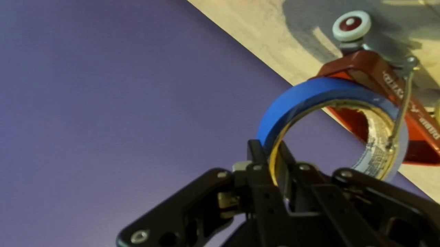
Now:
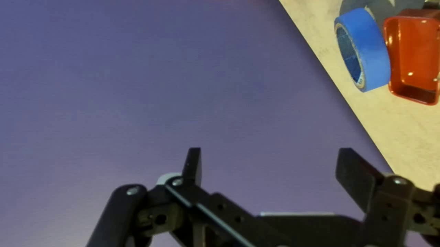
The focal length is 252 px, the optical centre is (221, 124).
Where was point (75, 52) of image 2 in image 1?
[14, 154]
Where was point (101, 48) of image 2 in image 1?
[39, 142]
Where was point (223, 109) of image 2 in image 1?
[195, 169]
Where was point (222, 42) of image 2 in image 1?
[173, 95]
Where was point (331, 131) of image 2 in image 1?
[331, 160]
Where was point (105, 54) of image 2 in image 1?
[45, 147]
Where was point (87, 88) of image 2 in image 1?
[38, 189]
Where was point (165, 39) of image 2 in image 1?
[107, 111]
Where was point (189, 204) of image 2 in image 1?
on the gripper
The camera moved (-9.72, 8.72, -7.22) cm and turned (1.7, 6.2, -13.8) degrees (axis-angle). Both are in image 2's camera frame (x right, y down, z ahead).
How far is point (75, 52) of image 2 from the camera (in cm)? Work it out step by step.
Same point in image 1: (14, 154)
Lens distortion: small
Corrected for the turn = (14, 154) rotated by (-1.7, -6.2, 13.8) degrees = (-39, 106)
Shift in x = -39 − 75 = -114 px
Pixels from centre = -39 − 221 = -260 px
Depth = (focal length × move right − pixels from centre × move ahead) ÷ shift = (252 × (-9.72) − (-260) × (-7.22)) ÷ (-114) = (-2449.44 − 1877.2) ÷ (-114) = -4326.64 ÷ (-114) = 38.0 cm
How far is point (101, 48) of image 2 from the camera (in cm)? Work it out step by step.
Same point in image 1: (39, 142)
Lens distortion: small
Corrected for the turn = (39, 142) rotated by (-1.7, -6.2, 13.8) degrees = (-6, 100)
Shift in x = -6 − 101 = -107 px
Pixels from centre = -6 − 221 = -227 px
Depth = (focal length × move right − pixels from centre × move ahead) ÷ shift = (252 × (-9.72) − (-227) × (-7.22)) ÷ (-107) = (-2449.44 − 1638.94) ÷ (-107) = -4088.38 ÷ (-107) = 38.2 cm
